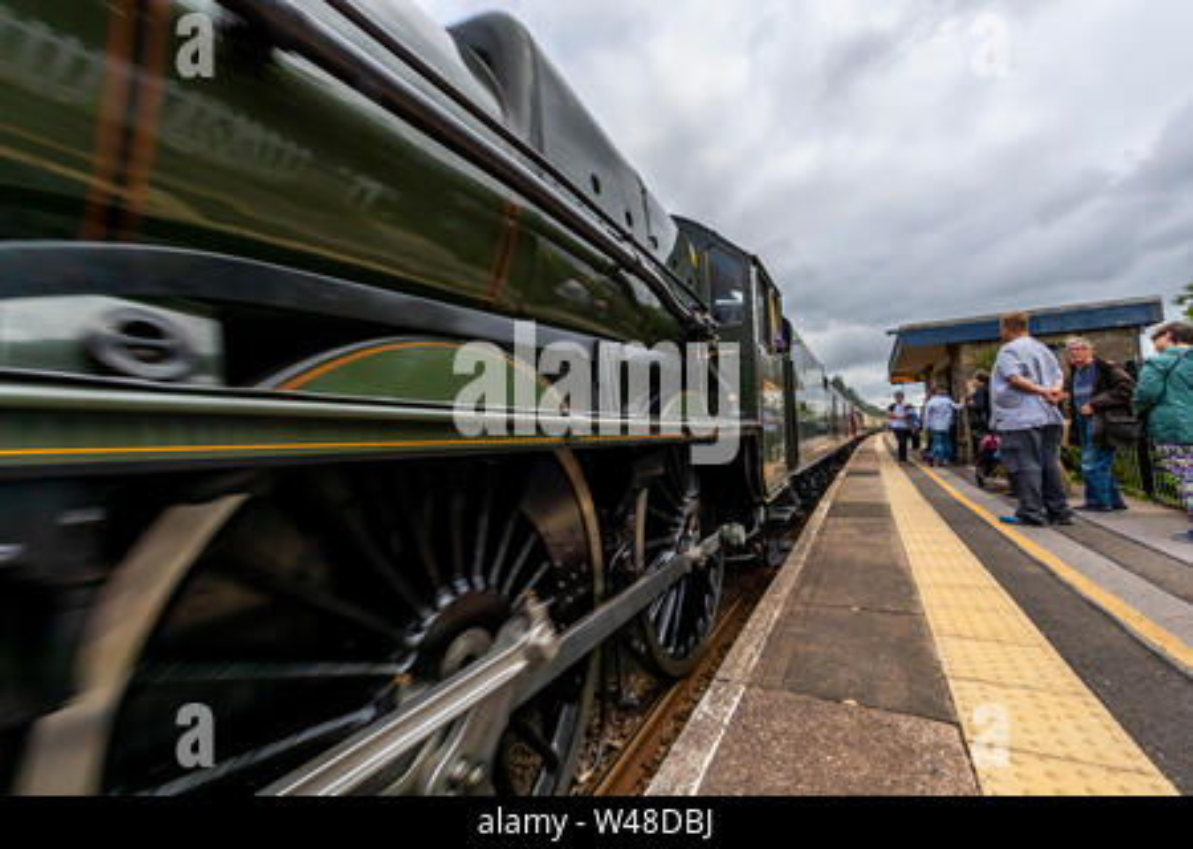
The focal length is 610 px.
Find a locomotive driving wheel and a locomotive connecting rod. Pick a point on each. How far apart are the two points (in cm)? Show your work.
Locomotive driving wheel: pixel (327, 632), depth: about 154.0 cm
Locomotive connecting rod: pixel (481, 693), depth: about 147.0 cm
Difference across the image: about 42.2 cm
Depth difference = 154.0 - 147.0 = 7.0 cm
Total distance = sqrt(difference across the image^2 + depth difference^2) = sqrt(42.2^2 + 7.0^2) = 42.8 cm
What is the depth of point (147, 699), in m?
1.23
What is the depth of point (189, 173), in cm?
127.2
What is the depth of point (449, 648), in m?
1.62
